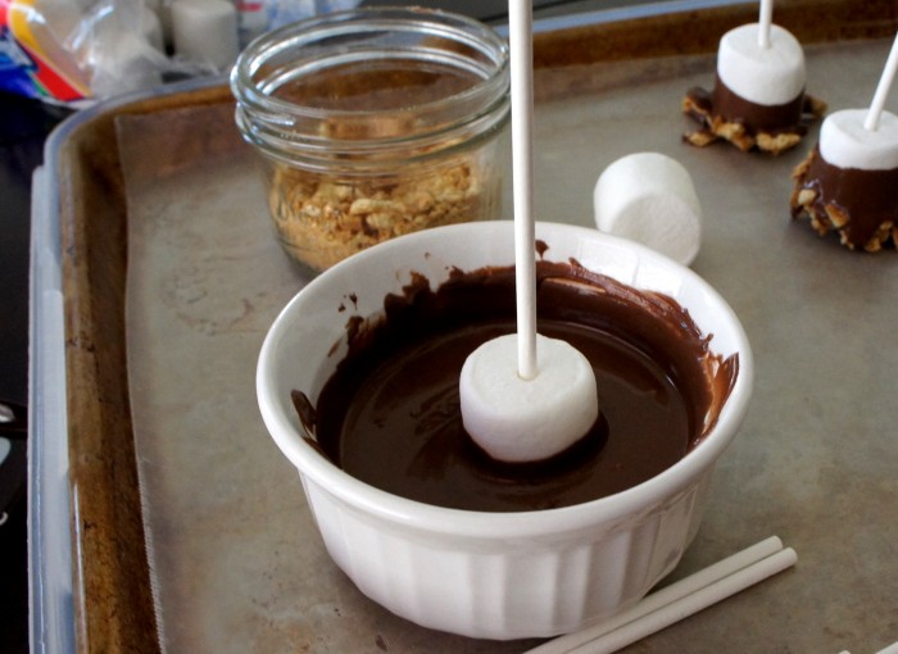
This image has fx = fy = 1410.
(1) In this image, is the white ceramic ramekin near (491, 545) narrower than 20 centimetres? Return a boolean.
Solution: true
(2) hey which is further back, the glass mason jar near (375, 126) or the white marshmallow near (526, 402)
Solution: the glass mason jar
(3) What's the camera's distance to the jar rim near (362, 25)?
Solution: 42.1 centimetres
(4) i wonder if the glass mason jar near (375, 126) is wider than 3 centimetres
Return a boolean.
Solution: true
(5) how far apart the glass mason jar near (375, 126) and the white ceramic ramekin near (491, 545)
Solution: 14.6 centimetres
